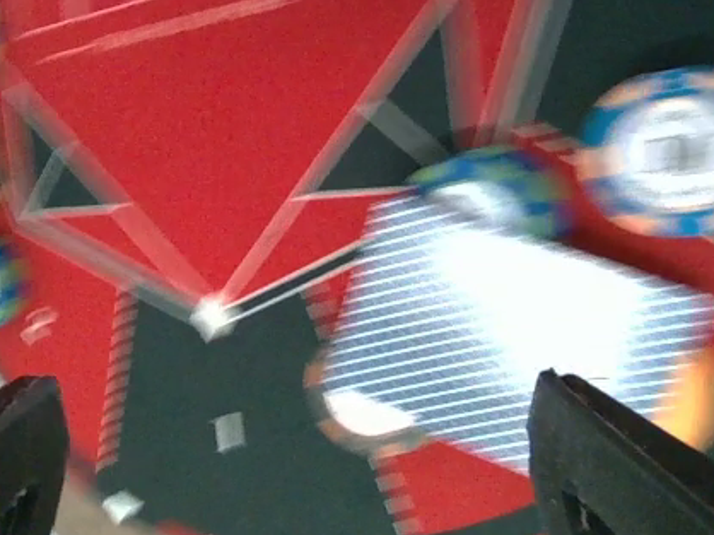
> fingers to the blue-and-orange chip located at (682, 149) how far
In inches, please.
It measures 4.6 in.
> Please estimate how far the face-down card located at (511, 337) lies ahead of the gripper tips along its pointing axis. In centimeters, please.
Roughly 7.5 cm ahead of the tips.
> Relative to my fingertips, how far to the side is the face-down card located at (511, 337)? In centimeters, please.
Estimate: 5.9 cm right.
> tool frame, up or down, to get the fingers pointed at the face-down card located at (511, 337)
It's down in the gripper's frame.
